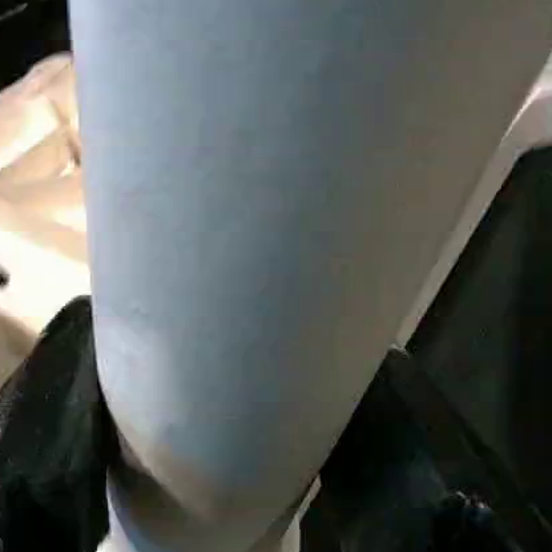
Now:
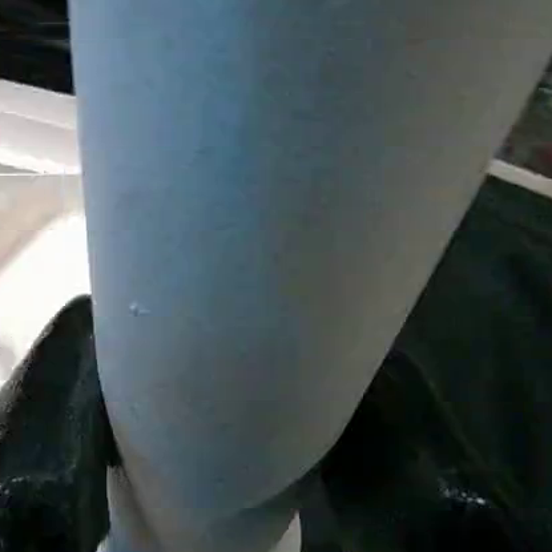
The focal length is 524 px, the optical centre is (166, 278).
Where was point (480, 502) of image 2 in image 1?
on the gripper
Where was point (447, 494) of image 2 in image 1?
on the gripper
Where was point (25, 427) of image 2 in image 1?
on the gripper
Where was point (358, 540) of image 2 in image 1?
on the gripper
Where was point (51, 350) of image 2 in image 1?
on the gripper
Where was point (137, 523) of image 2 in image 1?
on the gripper
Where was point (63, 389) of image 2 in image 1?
on the gripper
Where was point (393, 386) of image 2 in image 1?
on the gripper
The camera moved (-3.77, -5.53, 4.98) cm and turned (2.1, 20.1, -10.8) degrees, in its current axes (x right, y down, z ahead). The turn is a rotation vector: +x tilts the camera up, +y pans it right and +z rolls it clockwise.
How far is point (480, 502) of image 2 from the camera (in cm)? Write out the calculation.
Match in image 1: it moves with the camera, so can't triangulate
Depth ≈ 5.7 cm
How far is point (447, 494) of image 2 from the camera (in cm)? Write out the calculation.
Match in image 1: it moves with the camera, so can't triangulate
Depth ≈ 5.9 cm
